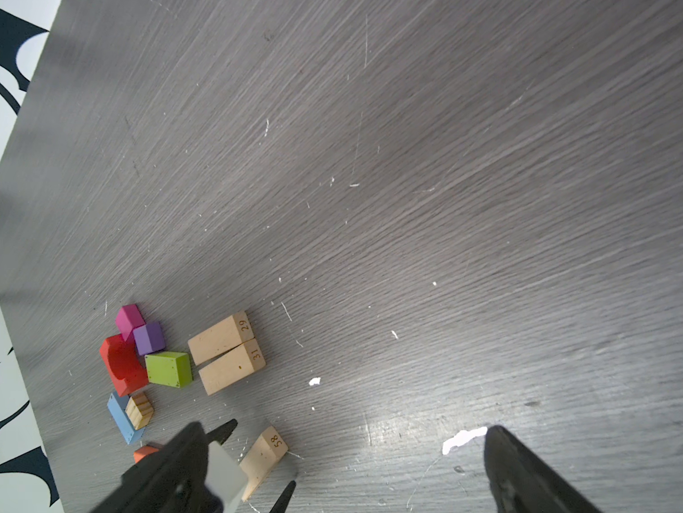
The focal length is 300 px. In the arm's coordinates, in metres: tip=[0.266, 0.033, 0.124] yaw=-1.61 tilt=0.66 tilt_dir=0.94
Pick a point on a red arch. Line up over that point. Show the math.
Red arch: at (121, 364)
Where the gripper would land: (440, 333)
Error right in the picture ≈ -0.364 m
Error up in the picture ≈ -0.090 m
Picture right, in the arm's axes = (cos(yaw), sin(yaw)) = (cos(-1.61), sin(-1.61)) = (-0.039, -0.999)
Picture up, in the arm's axes = (-sin(yaw), cos(yaw)) = (0.999, -0.039)
Move = error right · picture right + error up · picture up = -0.364 · (-0.039, -0.999) + (-0.090) · (0.999, -0.039) = (-0.076, 0.367) m
Goal = tip + move = (0.266, 0.033) + (-0.076, 0.367) = (0.190, 0.400) m
Distance to move = √((-0.076)² + 0.367²) = 0.375 m
Lined up before the move (within 0.02 m)? 0.375 ≥ 0.02, so no
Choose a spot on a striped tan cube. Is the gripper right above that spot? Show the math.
Striped tan cube: at (139, 411)
Where the gripper would land: (440, 333)
Error right in the picture ≈ -0.342 m
Error up in the picture ≈ -0.144 m
Picture right, in the arm's axes = (cos(yaw), sin(yaw)) = (cos(-1.61), sin(-1.61)) = (-0.039, -0.999)
Picture up, in the arm's axes = (-sin(yaw), cos(yaw)) = (0.999, -0.039)
Move = error right · picture right + error up · picture up = -0.342 · (-0.039, -0.999) + (-0.144) · (0.999, -0.039) = (-0.131, 0.347) m
Goal = tip + move = (0.266, 0.033) + (-0.131, 0.347) = (0.135, 0.380) m
Distance to move = √((-0.131)² + 0.347²) = 0.371 m
Lined up (within 0.02 m)? 0.371 ≥ 0.02, so no
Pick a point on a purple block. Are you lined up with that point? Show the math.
Purple block: at (149, 337)
Where the gripper would land: (440, 333)
Error right in the picture ≈ -0.303 m
Error up in the picture ≈ -0.050 m
Picture right, in the arm's axes = (cos(yaw), sin(yaw)) = (cos(-1.61), sin(-1.61)) = (-0.039, -0.999)
Picture up, in the arm's axes = (-sin(yaw), cos(yaw)) = (0.999, -0.039)
Move = error right · picture right + error up · picture up = -0.303 · (-0.039, -0.999) + (-0.050) · (0.999, -0.039) = (-0.038, 0.305) m
Goal = tip + move = (0.266, 0.033) + (-0.038, 0.305) = (0.228, 0.338) m
Distance to move = √((-0.038)² + 0.305²) = 0.307 m
Lined up (within 0.02 m)? 0.307 ≥ 0.02, so no
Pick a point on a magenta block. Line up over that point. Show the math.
Magenta block: at (128, 317)
Where the gripper would land: (440, 333)
Error right in the picture ≈ -0.345 m
Error up in the picture ≈ -0.035 m (as if seen from straight overhead; perspective puts the point's pixel above the landing spot)
Picture right, in the arm's axes = (cos(yaw), sin(yaw)) = (cos(-1.61), sin(-1.61)) = (-0.039, -0.999)
Picture up, in the arm's axes = (-sin(yaw), cos(yaw)) = (0.999, -0.039)
Move = error right · picture right + error up · picture up = -0.345 · (-0.039, -0.999) + (-0.035) · (0.999, -0.039) = (-0.022, 0.346) m
Goal = tip + move = (0.266, 0.033) + (-0.022, 0.346) = (0.244, 0.379) m
Distance to move = √((-0.022)² + 0.346²) = 0.347 m
Lined up before the move (within 0.02 m)? 0.347 ≥ 0.02, so no
